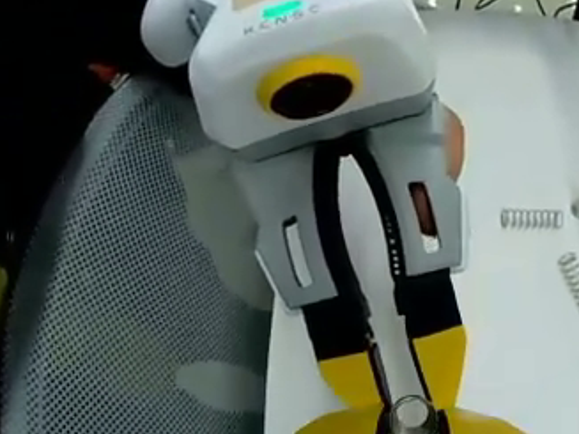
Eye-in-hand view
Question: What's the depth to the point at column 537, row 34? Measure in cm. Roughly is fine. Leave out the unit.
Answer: 39

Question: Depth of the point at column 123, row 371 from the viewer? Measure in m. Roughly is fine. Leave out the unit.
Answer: 0.22

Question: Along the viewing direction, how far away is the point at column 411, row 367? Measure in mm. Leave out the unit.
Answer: 241

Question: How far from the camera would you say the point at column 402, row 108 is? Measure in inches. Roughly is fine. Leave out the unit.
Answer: 5

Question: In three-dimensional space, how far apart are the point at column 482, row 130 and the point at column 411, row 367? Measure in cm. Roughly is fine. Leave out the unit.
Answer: 24

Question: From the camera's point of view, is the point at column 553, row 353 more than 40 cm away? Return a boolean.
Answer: False

